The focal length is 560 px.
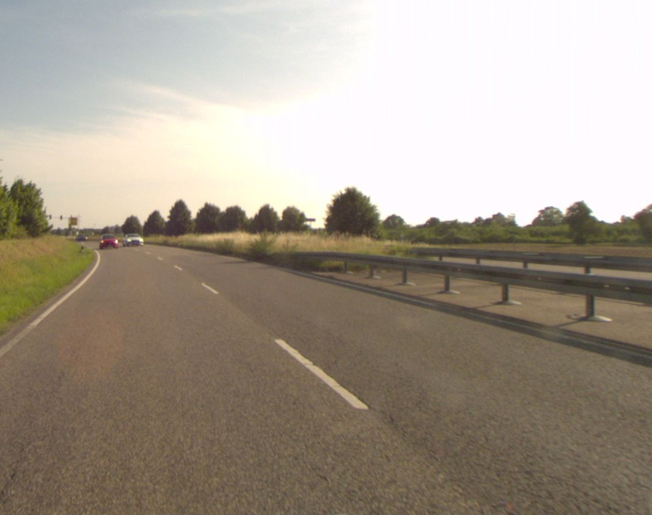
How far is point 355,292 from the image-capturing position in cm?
1507

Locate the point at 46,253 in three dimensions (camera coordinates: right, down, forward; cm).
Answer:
(-1291, -12, 2387)

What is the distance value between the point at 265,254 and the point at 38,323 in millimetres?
17658

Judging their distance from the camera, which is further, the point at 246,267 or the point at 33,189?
the point at 33,189

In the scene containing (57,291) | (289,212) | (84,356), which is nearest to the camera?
(84,356)

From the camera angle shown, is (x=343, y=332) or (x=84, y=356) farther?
(x=343, y=332)

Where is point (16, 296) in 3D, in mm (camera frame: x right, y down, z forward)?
(-7119, 952, 11724)

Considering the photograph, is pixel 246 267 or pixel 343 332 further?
pixel 246 267

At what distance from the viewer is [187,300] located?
13.1 m

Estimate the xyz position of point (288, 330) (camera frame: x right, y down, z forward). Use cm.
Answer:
(-68, 118, 929)

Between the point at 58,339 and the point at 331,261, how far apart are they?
1228 centimetres

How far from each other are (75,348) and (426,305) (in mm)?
7503

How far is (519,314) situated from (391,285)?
5.48 metres

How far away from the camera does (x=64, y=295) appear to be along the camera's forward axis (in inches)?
546

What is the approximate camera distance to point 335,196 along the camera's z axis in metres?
65.6

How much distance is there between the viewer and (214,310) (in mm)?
11449

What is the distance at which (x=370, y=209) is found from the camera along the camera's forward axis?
6469cm

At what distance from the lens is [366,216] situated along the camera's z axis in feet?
210

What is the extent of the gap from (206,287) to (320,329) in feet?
24.1

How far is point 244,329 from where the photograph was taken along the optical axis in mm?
9324

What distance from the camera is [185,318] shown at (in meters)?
10.4

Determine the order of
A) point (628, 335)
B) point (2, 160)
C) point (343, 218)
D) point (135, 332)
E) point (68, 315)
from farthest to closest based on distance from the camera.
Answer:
1. point (343, 218)
2. point (2, 160)
3. point (68, 315)
4. point (628, 335)
5. point (135, 332)

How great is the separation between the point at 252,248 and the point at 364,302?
14.9 m
